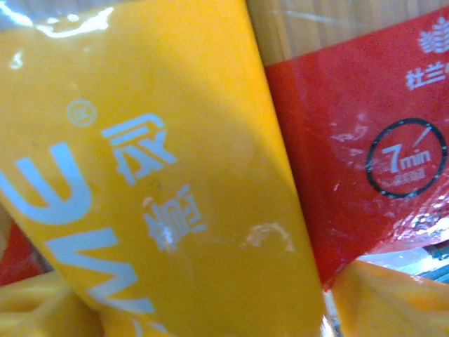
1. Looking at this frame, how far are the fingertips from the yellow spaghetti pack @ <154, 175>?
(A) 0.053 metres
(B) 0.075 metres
A
